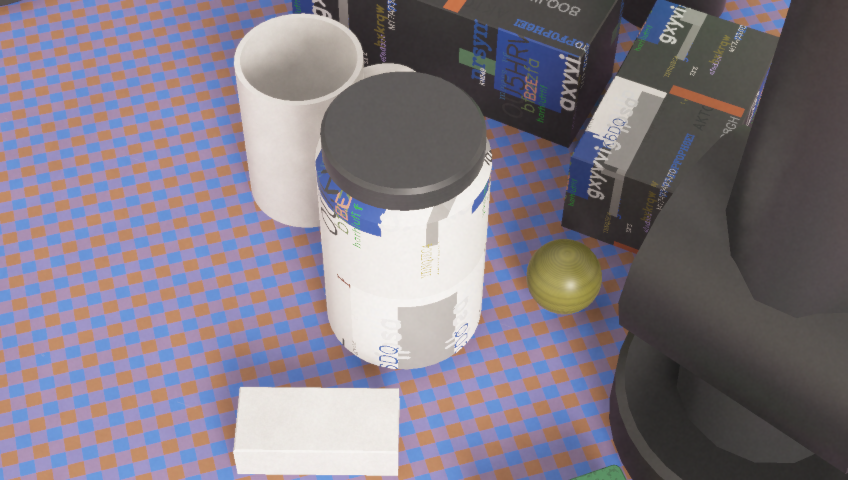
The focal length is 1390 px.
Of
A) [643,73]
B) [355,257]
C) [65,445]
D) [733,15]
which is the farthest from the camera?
[733,15]

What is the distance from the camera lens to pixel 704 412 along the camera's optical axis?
0.649 m

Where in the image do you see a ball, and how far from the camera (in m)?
(564, 276), 0.715 m

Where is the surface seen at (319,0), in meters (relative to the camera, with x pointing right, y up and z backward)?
(-0.062, 0.142, -0.824)

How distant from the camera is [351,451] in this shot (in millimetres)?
666

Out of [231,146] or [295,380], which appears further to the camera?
[231,146]

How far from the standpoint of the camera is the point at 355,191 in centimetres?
61.7

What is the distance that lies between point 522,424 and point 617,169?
142 mm

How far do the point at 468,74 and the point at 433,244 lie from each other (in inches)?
7.92

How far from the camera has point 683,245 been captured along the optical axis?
1.915 feet

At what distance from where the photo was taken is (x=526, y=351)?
72.9cm

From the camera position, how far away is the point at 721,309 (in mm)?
578

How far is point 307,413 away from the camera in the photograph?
2.223 feet

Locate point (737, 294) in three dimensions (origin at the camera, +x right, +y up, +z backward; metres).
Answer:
(0.129, -0.022, -0.574)

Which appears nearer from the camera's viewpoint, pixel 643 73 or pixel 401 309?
pixel 401 309

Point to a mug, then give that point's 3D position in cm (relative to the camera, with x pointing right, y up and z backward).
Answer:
(293, 127), at (-6.7, 5.8, -71.3)

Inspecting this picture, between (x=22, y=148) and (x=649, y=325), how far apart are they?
0.401m

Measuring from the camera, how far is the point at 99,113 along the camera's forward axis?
83.0 cm

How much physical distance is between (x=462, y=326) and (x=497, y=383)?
3.7cm
